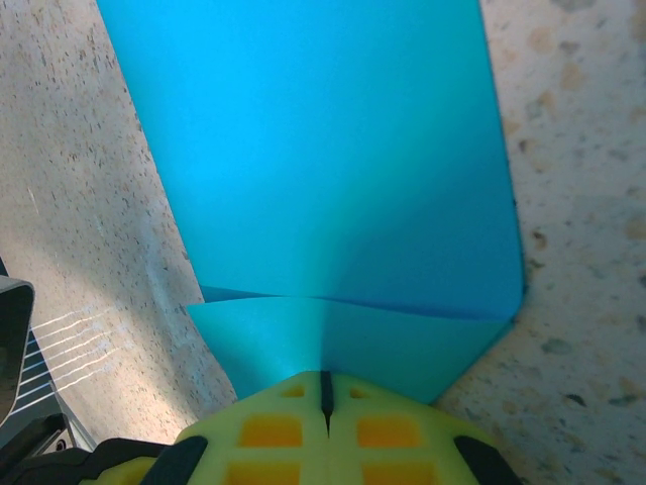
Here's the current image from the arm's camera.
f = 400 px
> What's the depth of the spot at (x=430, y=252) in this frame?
6.4 cm.
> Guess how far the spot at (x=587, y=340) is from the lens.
5.2 cm.
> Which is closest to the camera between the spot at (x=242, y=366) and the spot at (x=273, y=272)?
The spot at (x=273, y=272).
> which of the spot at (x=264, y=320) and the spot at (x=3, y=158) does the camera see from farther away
The spot at (x=3, y=158).
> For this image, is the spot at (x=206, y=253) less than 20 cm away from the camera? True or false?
True.
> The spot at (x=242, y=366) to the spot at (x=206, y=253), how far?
3.7 cm.
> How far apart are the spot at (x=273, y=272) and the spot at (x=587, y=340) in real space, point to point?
6.5 cm.
